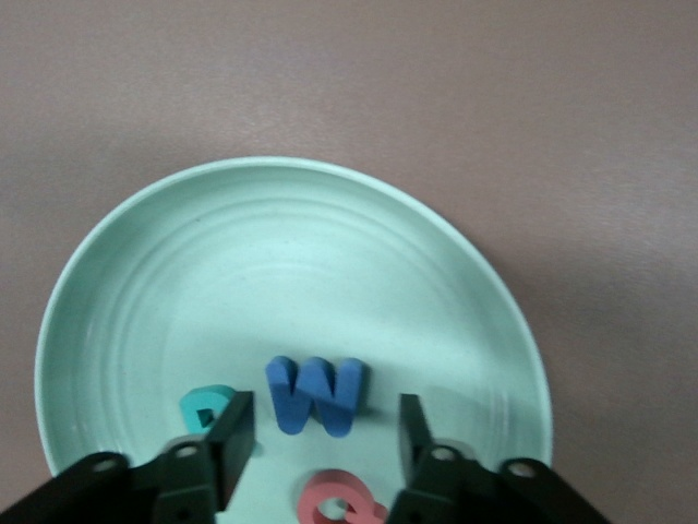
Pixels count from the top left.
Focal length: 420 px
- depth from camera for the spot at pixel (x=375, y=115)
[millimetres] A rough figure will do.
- roughly 164mm
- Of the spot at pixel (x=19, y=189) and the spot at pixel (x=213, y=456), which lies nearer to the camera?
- the spot at pixel (x=213, y=456)
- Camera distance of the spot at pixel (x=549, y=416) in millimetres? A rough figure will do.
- roughly 143mm
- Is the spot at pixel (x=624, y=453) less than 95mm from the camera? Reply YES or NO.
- NO
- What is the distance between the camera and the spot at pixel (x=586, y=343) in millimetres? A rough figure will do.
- roughly 166mm
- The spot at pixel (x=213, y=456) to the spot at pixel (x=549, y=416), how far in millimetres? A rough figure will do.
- roughly 109mm
